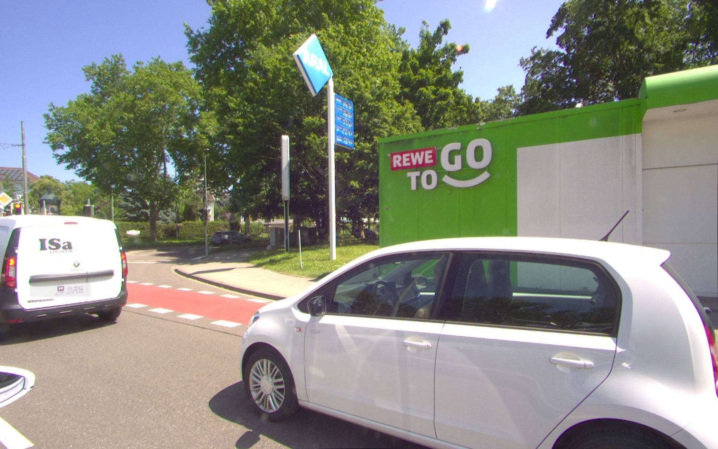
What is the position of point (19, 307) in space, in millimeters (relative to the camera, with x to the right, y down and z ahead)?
(-4670, 1001, 5039)

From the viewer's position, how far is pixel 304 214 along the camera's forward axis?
1178 inches

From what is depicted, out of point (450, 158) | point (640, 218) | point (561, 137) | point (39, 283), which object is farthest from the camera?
point (450, 158)

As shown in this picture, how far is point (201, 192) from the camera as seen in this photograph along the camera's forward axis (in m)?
65.0

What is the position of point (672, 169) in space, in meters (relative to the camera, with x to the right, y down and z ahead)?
(6.05, -1.14, 7.10)

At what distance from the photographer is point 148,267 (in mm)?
16896

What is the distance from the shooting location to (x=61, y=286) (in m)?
5.51

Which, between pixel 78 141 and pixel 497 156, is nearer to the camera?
pixel 497 156

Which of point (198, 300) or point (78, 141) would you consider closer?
point (198, 300)

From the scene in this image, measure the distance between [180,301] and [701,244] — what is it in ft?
34.7

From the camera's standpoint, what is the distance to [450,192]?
9.19 m

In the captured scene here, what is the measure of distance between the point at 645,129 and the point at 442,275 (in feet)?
23.9

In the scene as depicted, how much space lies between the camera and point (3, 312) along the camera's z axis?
502 centimetres

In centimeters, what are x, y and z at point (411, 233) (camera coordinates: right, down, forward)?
(139, 6, 985)

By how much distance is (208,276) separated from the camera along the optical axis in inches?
482

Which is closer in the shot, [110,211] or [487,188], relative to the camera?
[487,188]

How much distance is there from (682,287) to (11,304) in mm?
7174

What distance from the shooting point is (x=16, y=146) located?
3126cm

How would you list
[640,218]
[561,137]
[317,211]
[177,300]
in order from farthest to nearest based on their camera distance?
1. [317,211]
2. [177,300]
3. [561,137]
4. [640,218]

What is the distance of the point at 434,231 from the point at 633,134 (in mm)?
4521

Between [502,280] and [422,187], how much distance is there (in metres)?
7.09

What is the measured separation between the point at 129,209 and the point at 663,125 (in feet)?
218

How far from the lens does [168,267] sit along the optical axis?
17.0 m
